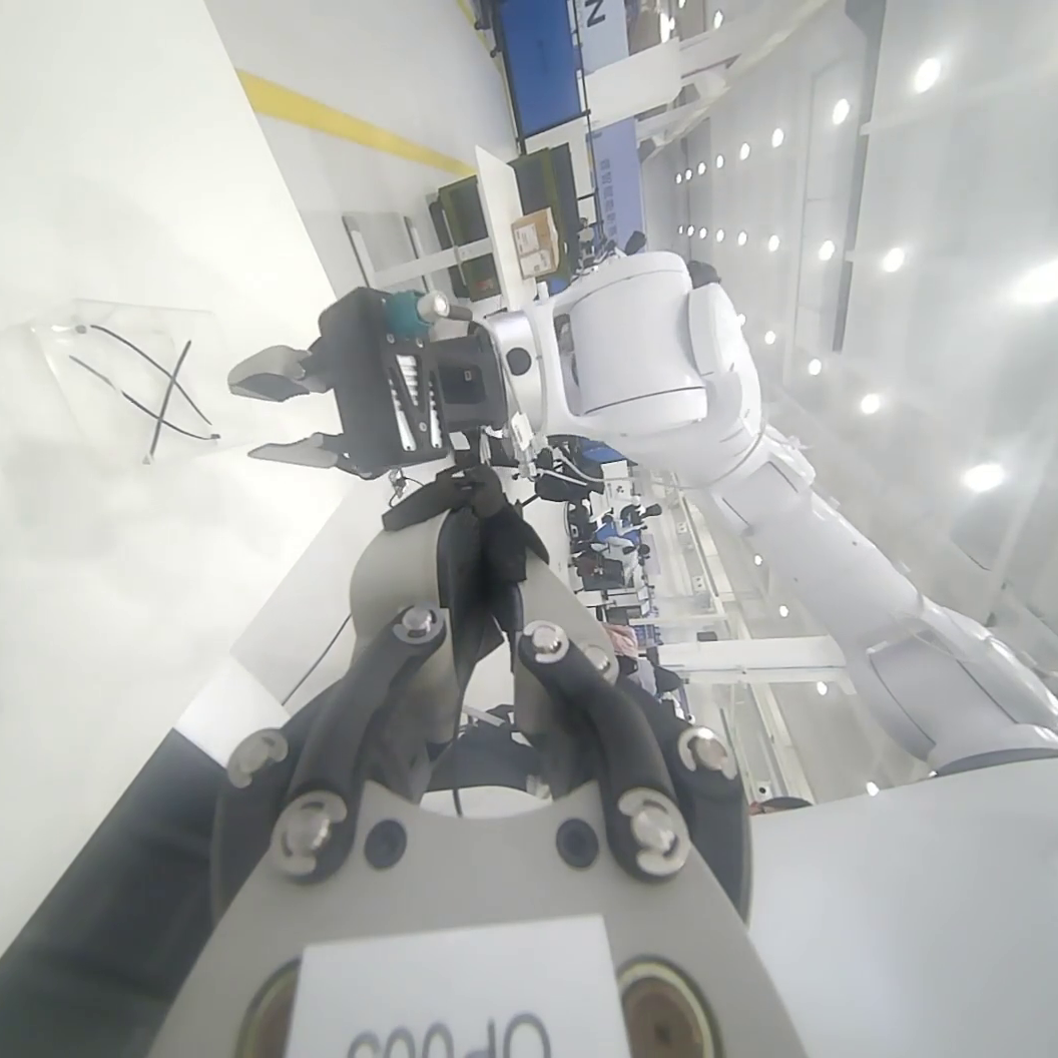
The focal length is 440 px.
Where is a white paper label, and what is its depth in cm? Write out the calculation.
Pixel: (520, 990)
Edges: (299, 986), (616, 986)
Apparent span = 616 - 299 = 317 px
Real span: about 3.4 cm
Depth = focal length * real span / apparent span = 440 * 3.4 / 317 = 4.7 cm
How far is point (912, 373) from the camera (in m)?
4.110
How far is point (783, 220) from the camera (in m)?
5.154
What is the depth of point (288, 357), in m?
0.258
